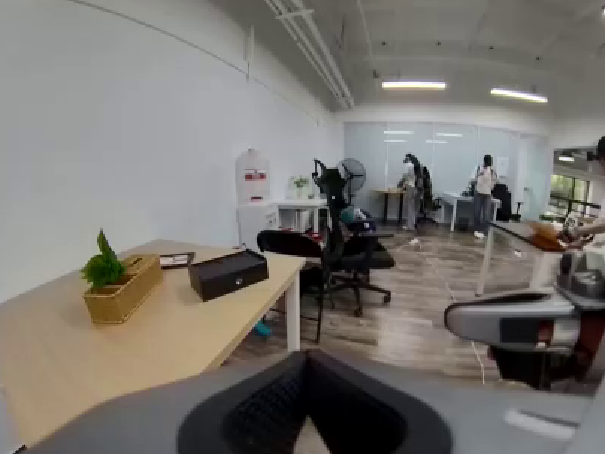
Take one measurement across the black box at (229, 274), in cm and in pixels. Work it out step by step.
Real size ~ 24.9 cm
Edges: (192, 284), (266, 265)
Size in pixels = sqrt((266 - 192)**2 + (284 - 265)**2) = 76 px
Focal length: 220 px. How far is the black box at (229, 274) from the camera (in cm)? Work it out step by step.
Distance = focal length * real size / size in pixels = 220 * 24.9 / 76 = 72.1 cm
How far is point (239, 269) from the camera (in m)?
0.72
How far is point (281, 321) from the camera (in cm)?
170.9
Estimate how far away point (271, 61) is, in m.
2.27
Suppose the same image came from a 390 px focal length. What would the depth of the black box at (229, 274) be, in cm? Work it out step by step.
Distance = focal length * real size / size in pixels = 390 * 24.9 / 76 = 127.8 cm
